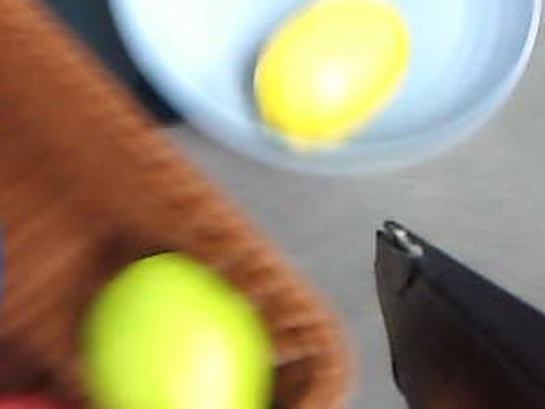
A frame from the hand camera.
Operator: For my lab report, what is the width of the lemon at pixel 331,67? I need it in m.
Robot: 0.090 m.
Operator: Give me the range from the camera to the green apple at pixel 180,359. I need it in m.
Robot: 0.317 m.
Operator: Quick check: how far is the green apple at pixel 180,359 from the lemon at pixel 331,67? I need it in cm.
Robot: 16.0 cm.
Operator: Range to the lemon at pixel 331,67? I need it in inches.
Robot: 16.0 in.
